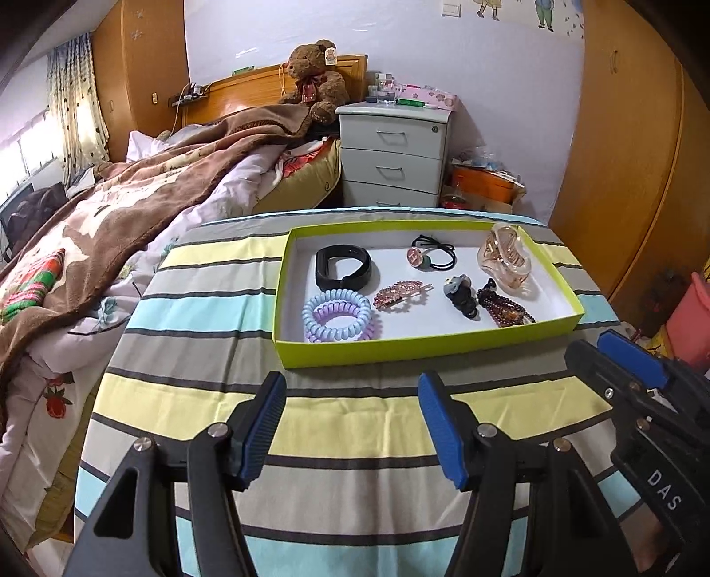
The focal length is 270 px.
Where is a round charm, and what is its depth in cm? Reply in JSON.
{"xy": [415, 257], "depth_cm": 26.5}
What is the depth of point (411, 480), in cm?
14.2
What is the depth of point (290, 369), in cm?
19.9
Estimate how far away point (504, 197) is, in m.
1.00
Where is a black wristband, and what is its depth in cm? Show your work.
Location: (358, 279)
Opposite edges: (315, 268), (371, 267)
Size in the image = √((371 - 315)² + (268 - 267)²) = 56 px
Physical size ≈ 5.2 cm
Distance from the camera = focal length × physical size / size in the image = 270 × 5.2 / 56 = 25.1 cm
